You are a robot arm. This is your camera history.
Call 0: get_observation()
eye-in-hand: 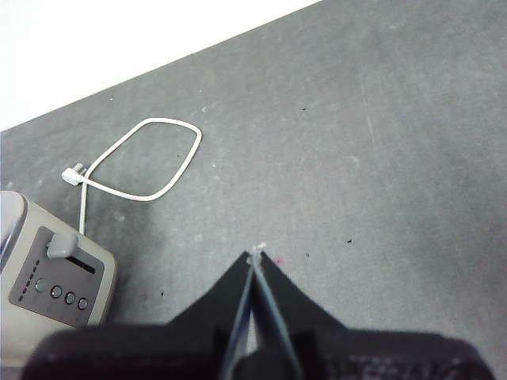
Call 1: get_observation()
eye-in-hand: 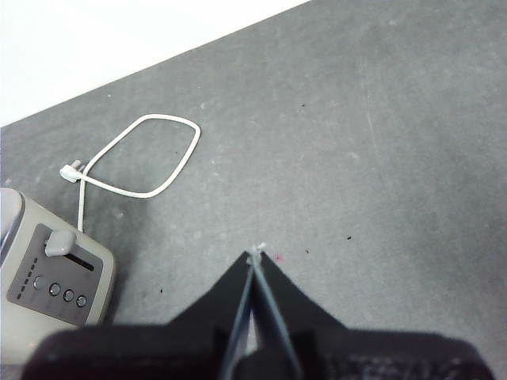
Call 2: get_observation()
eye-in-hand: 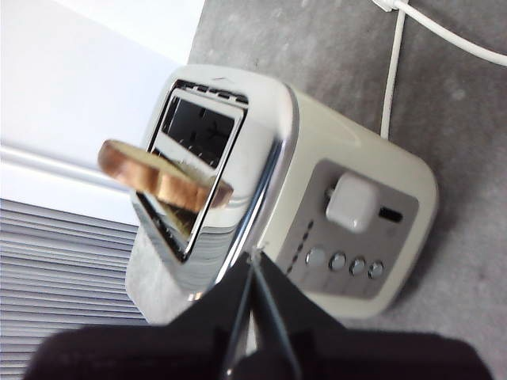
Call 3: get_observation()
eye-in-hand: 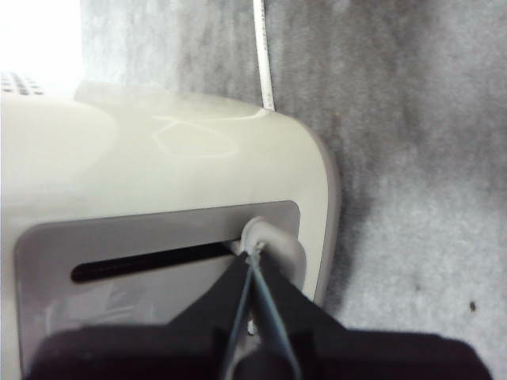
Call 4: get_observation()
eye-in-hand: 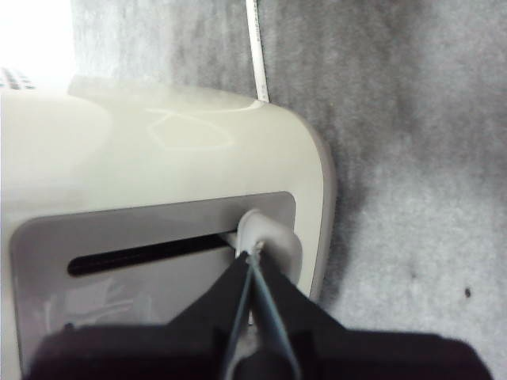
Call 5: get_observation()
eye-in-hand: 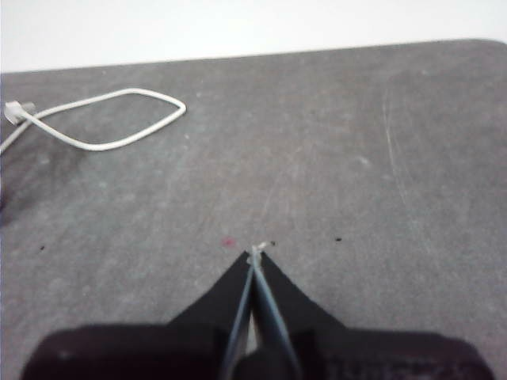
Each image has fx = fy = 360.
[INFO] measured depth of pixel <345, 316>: 22.8 cm.
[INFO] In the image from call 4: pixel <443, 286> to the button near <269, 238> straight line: 7.8 cm.
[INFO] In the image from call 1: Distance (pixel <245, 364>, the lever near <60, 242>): 34.6 cm.
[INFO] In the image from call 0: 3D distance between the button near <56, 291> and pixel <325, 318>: 38.1 cm.
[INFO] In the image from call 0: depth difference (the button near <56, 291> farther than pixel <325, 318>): 29.3 cm.
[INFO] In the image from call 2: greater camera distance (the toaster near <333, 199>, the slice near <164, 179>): The slice.
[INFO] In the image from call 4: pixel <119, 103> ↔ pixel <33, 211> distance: 5.5 cm.
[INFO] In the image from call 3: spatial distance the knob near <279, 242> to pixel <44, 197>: 7.7 cm.
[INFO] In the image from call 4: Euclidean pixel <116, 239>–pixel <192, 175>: 3.5 cm.
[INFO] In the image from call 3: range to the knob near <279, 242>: 13.2 cm.
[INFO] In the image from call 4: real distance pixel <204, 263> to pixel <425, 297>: 9.7 cm.
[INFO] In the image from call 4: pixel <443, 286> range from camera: 14.9 cm.
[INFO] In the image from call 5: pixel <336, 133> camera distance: 42.2 cm.
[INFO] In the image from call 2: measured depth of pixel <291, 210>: 20.2 cm.
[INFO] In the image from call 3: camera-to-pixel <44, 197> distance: 10.2 cm.
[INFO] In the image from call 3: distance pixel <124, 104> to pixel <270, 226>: 7.9 cm.
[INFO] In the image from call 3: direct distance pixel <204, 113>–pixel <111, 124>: 4.6 cm.
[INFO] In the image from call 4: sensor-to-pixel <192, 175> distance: 13.4 cm.
